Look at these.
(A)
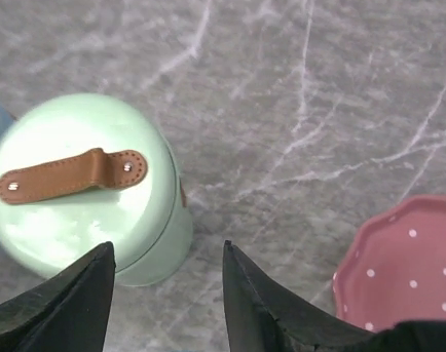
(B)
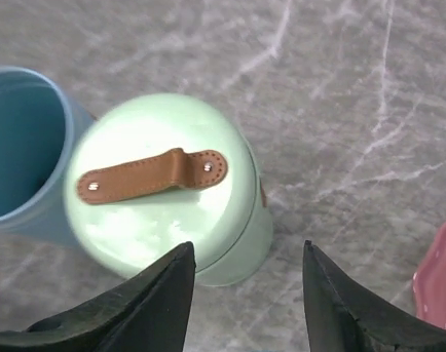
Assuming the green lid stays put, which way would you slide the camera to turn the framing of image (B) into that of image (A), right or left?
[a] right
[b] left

[a]

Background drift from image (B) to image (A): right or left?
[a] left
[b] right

[a]

